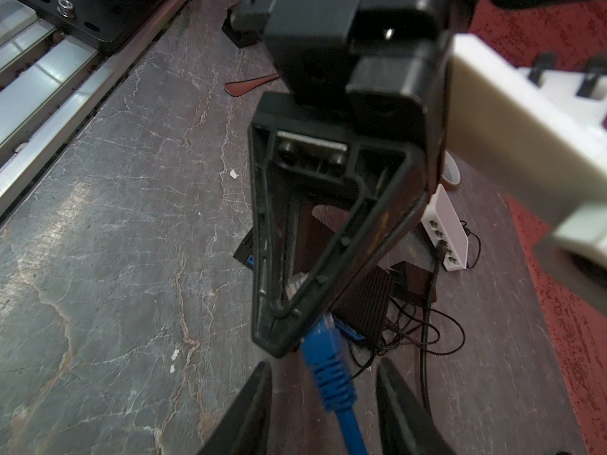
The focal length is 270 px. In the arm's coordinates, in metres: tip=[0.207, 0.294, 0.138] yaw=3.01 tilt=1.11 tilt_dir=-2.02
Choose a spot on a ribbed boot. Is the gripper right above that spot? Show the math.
Ribbed boot: at (334, 379)
Going straight down, the gripper lands at: (317, 376)
Offset right in the image ≈ 0.001 m
Offset up in the image ≈ -0.001 m
Image right, in the arm's axes = (cos(yaw), sin(yaw)) = (cos(3.01), sin(3.01)) = (-0.991, 0.131)
Image up, in the arm's axes = (-sin(yaw), cos(yaw)) = (-0.131, -0.991)
Move = offset right · image right + offset up · image up = 0.001 · (-0.991, 0.131) + (-0.001) · (-0.131, -0.991) = (-0.001, 0.001) m
Goal = tip + move = (0.207, 0.294) + (-0.001, 0.001) = (0.206, 0.295) m
Length of the move = √((-0.001)² + 0.001²) = 0.001 m
Lined up (within 0.02 m)? 0.001 < 0.02, so yes
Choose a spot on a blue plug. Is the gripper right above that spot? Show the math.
Blue plug: at (321, 343)
Going straight down, the gripper lands at: (317, 376)
Offset right in the image ≈ -0.003 m
Offset up in the image ≈ 0.010 m
Image right, in the arm's axes = (cos(yaw), sin(yaw)) = (cos(3.01), sin(3.01)) = (-0.991, 0.131)
Image up, in the arm's axes = (-sin(yaw), cos(yaw)) = (-0.131, -0.991)
Move = offset right · image right + offset up · image up = -0.003 · (-0.991, 0.131) + 0.010 · (-0.131, -0.991) = (0.002, -0.010) m
Goal = tip + move = (0.207, 0.294) + (0.002, -0.010) = (0.209, 0.284) m
Length of the move = √(0.002² + (-0.010)²) = 0.010 m
Lined up (within 0.02 m)? 0.010 < 0.02, so yes
